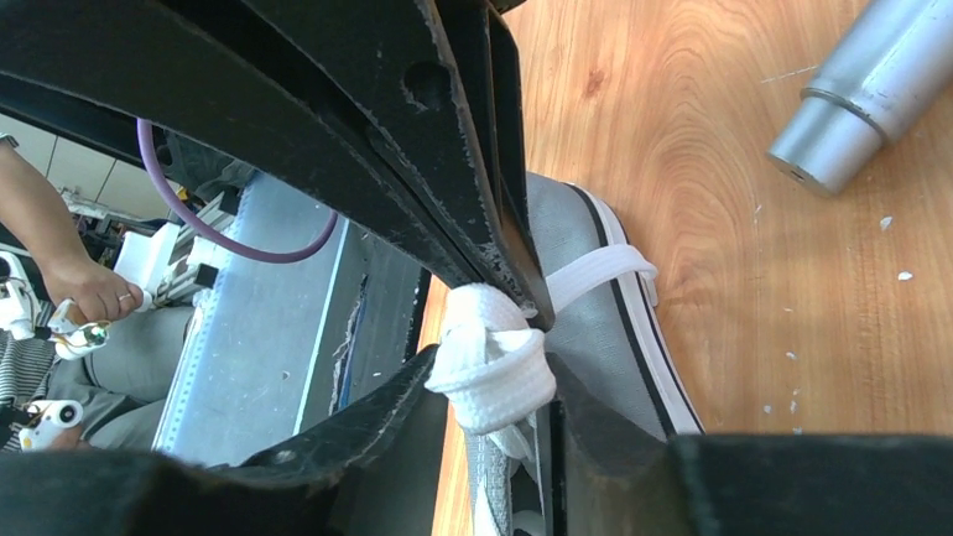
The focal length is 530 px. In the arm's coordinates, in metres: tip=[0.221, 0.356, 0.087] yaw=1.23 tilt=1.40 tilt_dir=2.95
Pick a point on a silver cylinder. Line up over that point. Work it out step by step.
Silver cylinder: pixel (912, 40)
Going straight down, the gripper lands at: (633, 409)
Offset right in the picture ≈ 0.114 m
Offset up in the picture ≈ 0.076 m
Picture right, in the arm's axes = (cos(yaw), sin(yaw)) = (cos(1.23), sin(1.23)) = (0.334, 0.942)
Picture up, in the arm's axes = (-sin(yaw), cos(yaw)) = (-0.942, 0.334)
Move = offset right × picture right + offset up × picture up = 0.114 × (0.334, 0.942) + 0.076 × (-0.942, 0.334) = (-0.034, 0.133) m
Goal = tip + move = (0.221, 0.356) + (-0.034, 0.133) = (0.187, 0.489) m
Distance to move = √((-0.034)² + 0.133²) = 0.137 m
Lined up before the move (within 0.02 m)? 0.137 ≥ 0.02, so no
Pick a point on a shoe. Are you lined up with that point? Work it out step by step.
Shoe: pixel (607, 337)
Going straight down, the gripper lands at: (633, 409)
Offset right in the picture ≈ 0.011 m (measured parallel to the ground, though from here the point appears left of the landing spot)
Offset up in the picture ≈ 0.017 m
Picture right, in the arm's axes = (cos(yaw), sin(yaw)) = (cos(1.23), sin(1.23)) = (0.334, 0.942)
Picture up, in the arm's axes = (-sin(yaw), cos(yaw)) = (-0.942, 0.334)
Move = offset right × picture right + offset up × picture up = 0.011 × (0.334, 0.942) + 0.017 × (-0.942, 0.334) = (-0.012, 0.016) m
Goal = tip + move = (0.221, 0.356) + (-0.012, 0.016) = (0.209, 0.372) m
Distance to move = √((-0.012)² + 0.016²) = 0.02000 m
Lined up (within 0.02 m)? 0.02000 ≥ 0.02, so no
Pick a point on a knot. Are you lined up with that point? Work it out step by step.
Knot: pixel (493, 376)
Going straight down, the gripper lands at: (633, 409)
Offset right in the picture ≈ 0.037 m (measured parallel to the ground, though from here the point appears left of the landing spot)
Offset up in the picture ≈ -0.022 m (measured parallel to the ground, though from here the point appears above the landing spot)
Picture right, in the arm's axes = (cos(yaw), sin(yaw)) = (cos(1.23), sin(1.23)) = (0.334, 0.942)
Picture up, in the arm's axes = (-sin(yaw), cos(yaw)) = (-0.942, 0.334)
Move = offset right × picture right + offset up × picture up = 0.037 × (0.334, 0.942) + (-0.022) × (-0.942, 0.334) = (0.033, 0.028) m
Goal = tip + move = (0.221, 0.356) + (0.033, 0.028) = (0.254, 0.384) m
Distance to move = √(0.033² + 0.028²) = 0.043 m
Lined up (within 0.02 m)? 0.043 ≥ 0.02, so no
